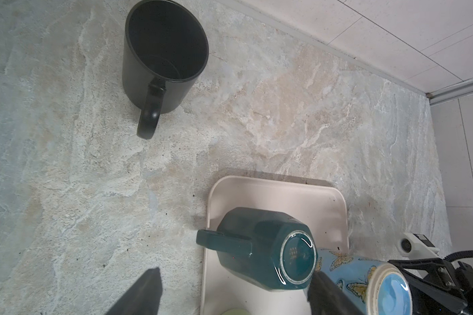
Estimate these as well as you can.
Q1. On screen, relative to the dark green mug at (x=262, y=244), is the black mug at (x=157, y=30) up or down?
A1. up

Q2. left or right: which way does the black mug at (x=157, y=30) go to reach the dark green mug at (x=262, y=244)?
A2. right

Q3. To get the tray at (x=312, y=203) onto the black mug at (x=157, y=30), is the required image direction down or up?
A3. up

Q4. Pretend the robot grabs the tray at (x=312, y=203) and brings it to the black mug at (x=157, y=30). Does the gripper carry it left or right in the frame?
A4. left

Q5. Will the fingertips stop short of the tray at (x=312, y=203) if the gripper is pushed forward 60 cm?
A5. nope

